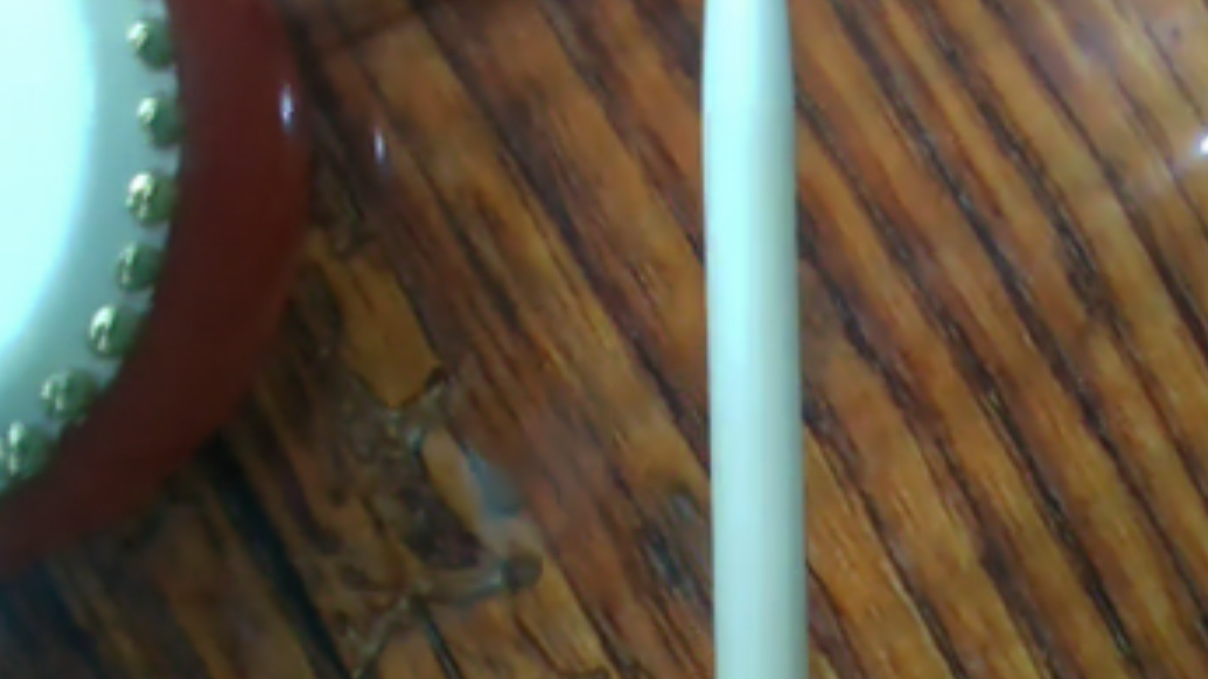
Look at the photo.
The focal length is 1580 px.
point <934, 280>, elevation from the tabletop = 0 mm
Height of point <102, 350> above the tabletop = 107 mm
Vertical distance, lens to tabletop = 396 mm
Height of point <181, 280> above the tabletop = 95 mm
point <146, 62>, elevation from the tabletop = 108 mm
